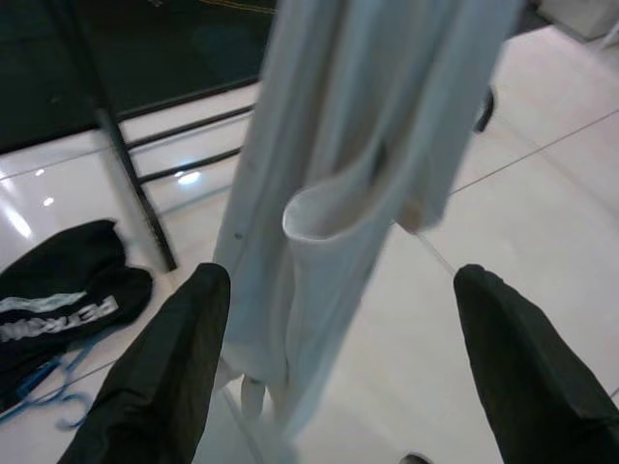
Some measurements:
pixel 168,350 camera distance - 69 mm
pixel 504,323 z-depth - 79 mm
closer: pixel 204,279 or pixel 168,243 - Pixel 204,279
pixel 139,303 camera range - 732 mm
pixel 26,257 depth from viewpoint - 737 mm
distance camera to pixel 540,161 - 1157 mm
